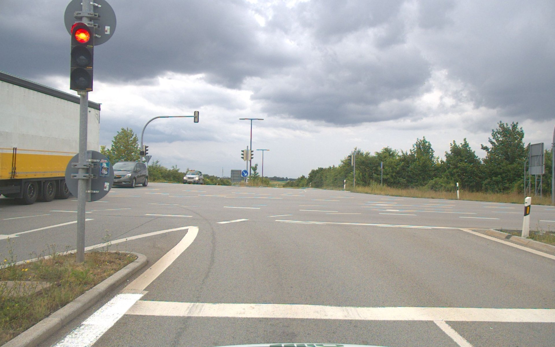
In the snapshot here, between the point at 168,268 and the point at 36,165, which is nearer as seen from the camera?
the point at 168,268

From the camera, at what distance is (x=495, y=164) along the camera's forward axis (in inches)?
1643

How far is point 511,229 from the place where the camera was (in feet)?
42.8

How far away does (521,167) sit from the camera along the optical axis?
39.6 m

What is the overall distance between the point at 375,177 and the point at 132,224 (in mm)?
38189

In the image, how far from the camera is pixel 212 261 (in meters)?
7.74

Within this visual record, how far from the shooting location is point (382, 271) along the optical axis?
738cm

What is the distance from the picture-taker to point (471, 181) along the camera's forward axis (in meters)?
43.3

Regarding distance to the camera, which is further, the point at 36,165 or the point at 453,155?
the point at 453,155

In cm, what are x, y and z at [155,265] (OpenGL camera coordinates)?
(-198, -141, -728)

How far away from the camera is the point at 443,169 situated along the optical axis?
4629 centimetres

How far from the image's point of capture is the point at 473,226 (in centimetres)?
1400

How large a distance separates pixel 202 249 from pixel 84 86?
3653mm

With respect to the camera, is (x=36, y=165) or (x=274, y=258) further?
(x=36, y=165)

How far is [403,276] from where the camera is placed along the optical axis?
7.13 m

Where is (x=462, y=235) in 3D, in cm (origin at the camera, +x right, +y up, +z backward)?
(460, -157, -1190)

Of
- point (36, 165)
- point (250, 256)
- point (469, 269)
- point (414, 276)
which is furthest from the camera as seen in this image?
point (36, 165)

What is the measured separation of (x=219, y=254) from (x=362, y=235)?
433 centimetres

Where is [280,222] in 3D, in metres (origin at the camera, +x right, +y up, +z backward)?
(-0.03, -1.44, -13.68)

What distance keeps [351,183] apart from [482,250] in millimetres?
39384

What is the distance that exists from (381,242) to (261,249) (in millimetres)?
3055

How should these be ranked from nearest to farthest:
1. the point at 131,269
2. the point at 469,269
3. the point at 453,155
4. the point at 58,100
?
1. the point at 131,269
2. the point at 469,269
3. the point at 58,100
4. the point at 453,155

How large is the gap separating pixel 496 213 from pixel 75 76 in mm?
17381
